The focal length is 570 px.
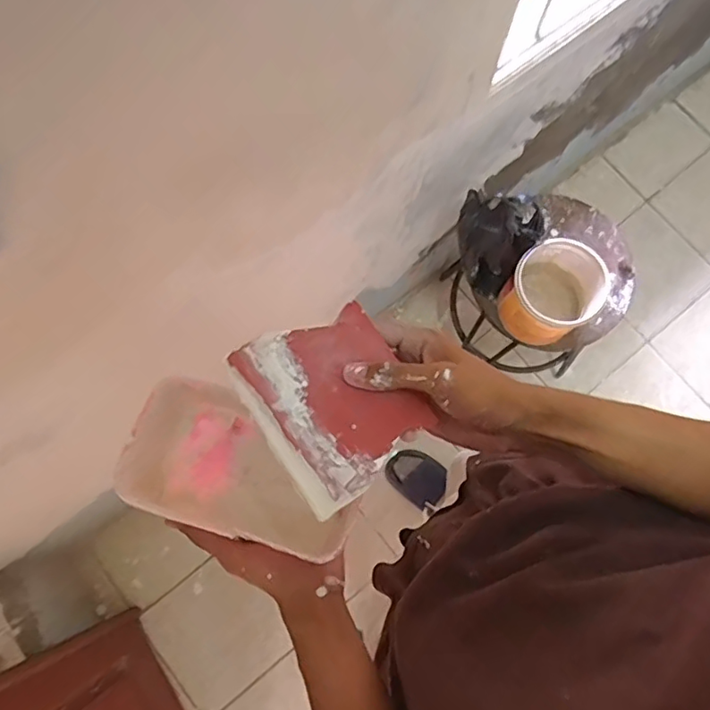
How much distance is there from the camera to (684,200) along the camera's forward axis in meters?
1.714

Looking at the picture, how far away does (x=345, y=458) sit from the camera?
37.9 centimetres

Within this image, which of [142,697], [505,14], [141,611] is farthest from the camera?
[141,611]

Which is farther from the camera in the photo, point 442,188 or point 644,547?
point 442,188

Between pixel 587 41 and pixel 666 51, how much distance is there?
65.6 cm

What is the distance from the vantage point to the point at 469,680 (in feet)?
1.130

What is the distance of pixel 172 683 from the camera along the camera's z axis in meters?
1.401

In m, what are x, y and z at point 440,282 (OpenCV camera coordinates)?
(0.244, -0.208, 1.634)

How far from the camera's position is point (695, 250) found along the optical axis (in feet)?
5.477

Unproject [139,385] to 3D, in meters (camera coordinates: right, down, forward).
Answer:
(-0.342, 0.049, 0.907)

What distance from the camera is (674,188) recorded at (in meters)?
1.721

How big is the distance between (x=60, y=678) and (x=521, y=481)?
39.98 inches

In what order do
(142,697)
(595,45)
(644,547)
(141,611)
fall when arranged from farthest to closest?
(141,611) → (142,697) → (595,45) → (644,547)

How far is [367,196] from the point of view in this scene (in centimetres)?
99.4

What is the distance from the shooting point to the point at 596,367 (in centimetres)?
164.5

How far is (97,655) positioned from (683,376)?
1.651m

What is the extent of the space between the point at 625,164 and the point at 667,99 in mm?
259

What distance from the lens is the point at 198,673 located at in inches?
56.37

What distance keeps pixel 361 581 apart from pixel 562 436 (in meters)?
1.161

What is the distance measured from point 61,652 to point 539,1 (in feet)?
4.652

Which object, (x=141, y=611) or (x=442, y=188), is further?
(x=141, y=611)

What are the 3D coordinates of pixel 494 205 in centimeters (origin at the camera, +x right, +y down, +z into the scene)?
(24.4, -26.3, 100.4)

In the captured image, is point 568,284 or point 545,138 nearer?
point 568,284
